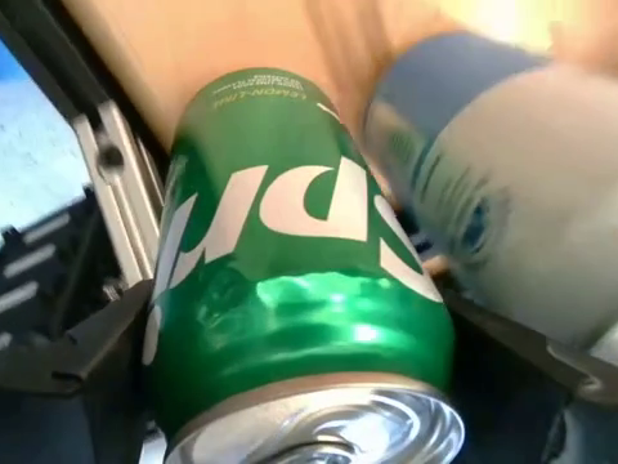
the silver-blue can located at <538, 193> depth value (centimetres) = 9.5
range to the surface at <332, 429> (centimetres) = 7.0
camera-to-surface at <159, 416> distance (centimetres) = 7.0
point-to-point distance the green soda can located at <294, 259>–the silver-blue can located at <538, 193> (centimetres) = 5.9
